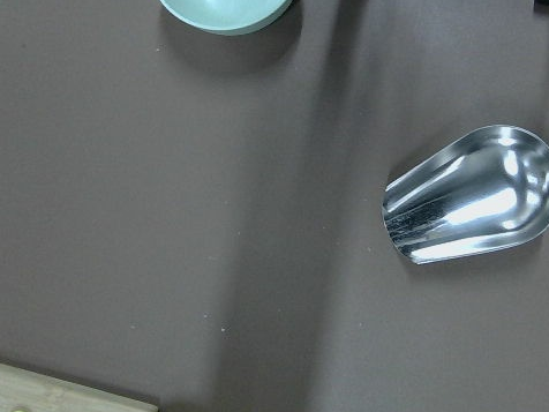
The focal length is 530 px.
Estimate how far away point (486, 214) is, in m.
0.438
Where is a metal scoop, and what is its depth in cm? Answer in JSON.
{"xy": [479, 193], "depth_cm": 44.0}
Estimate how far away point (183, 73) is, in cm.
49.6
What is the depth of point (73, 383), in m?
0.453
